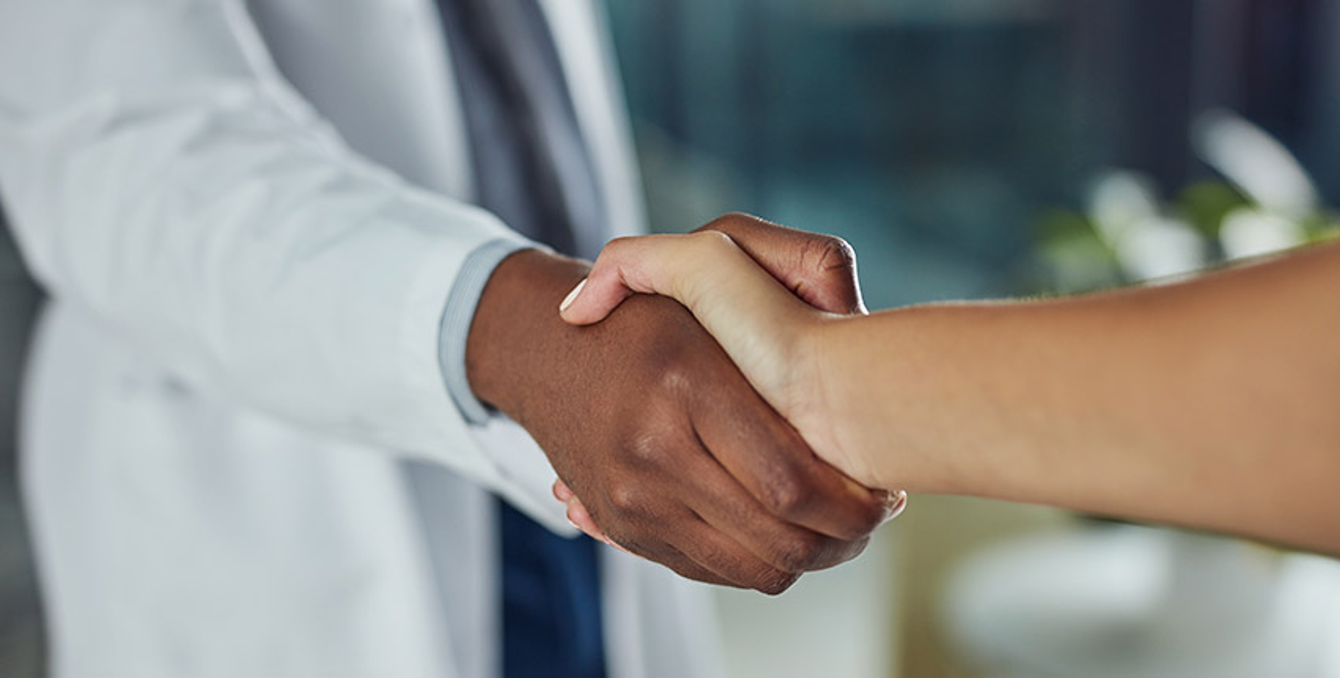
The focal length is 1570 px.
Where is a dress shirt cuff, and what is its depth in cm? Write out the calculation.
Position in the image: (465, 317)
Endpoints: (461, 413), (487, 242)
Size in the image = √((487 − 461)² + (413 − 242)²) = 173 px
Actual size ≈ 7.0 cm
Distance from the camera = focal length × actual size ÷ size in the image = 1570 × 7.0 ÷ 173 = 63.5 cm
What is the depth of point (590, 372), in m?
0.580
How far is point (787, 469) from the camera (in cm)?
53.7
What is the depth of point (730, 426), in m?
0.545
